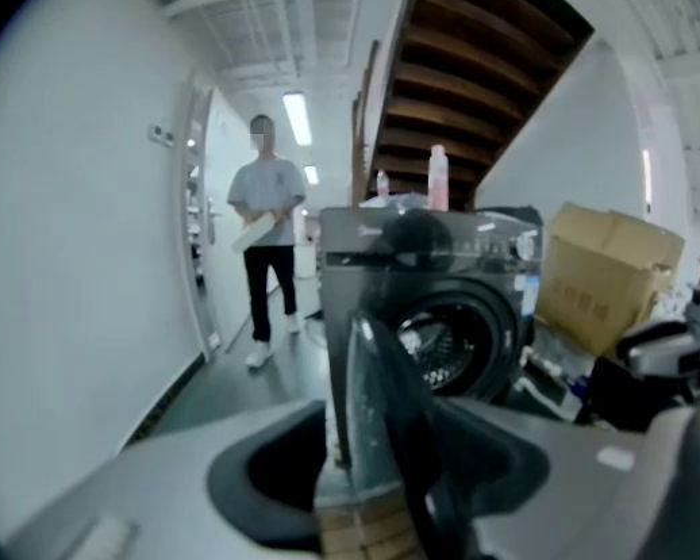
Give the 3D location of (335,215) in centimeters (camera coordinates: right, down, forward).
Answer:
(-3.0, -13.1, 41.3)

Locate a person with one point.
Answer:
(265, 187)

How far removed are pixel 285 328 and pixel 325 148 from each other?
120.15 inches

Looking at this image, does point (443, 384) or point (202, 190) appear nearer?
point (443, 384)

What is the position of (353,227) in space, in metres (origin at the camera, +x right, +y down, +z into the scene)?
(0.006, -0.106, 0.412)

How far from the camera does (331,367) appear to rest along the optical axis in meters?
0.465

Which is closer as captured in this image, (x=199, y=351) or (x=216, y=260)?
(x=199, y=351)

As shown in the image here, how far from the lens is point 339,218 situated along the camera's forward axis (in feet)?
1.354

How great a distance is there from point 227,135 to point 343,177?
3.182 metres

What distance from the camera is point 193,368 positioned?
3.744ft

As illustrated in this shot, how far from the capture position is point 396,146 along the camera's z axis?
1.585 m

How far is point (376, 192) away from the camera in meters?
2.102

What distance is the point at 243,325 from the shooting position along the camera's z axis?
1949mm

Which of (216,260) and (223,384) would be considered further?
(216,260)

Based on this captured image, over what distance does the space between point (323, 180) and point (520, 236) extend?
465.5 centimetres

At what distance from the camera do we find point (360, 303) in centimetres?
43.5

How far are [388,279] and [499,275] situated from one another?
276 millimetres

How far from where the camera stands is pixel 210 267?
53.12 inches
